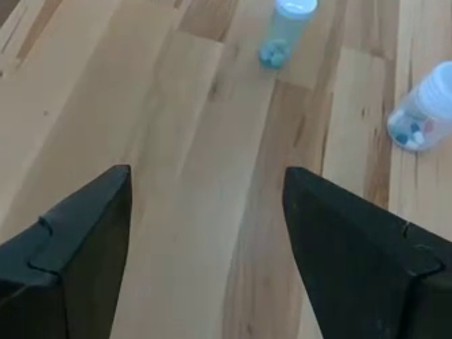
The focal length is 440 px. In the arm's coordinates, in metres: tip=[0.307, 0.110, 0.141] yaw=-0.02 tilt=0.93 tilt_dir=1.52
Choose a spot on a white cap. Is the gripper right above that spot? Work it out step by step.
White cap: pixel (297, 2)
Where the gripper would land: (181, 302)
Error right in the picture ≈ 0.072 m
Error up in the picture ≈ 0.169 m
Picture right, in the arm's axes = (cos(yaw), sin(yaw)) = (cos(-0.02), sin(-0.02)) = (1.000, -0.020)
Picture up, in the arm's axes = (-sin(yaw), cos(yaw)) = (0.020, 1.000)
Move = error right × picture right + error up × picture up = 0.072 × (1.000, -0.020) + 0.169 × (0.020, 1.000) = (0.075, 0.168) m
Goal = tip + move = (0.307, 0.110) + (0.075, 0.168) = (0.382, 0.278) m
Length of the move = √(0.075² + 0.168²) = 0.184 m
Lined up (within 0.02 m)? 0.184 ≥ 0.02, so no
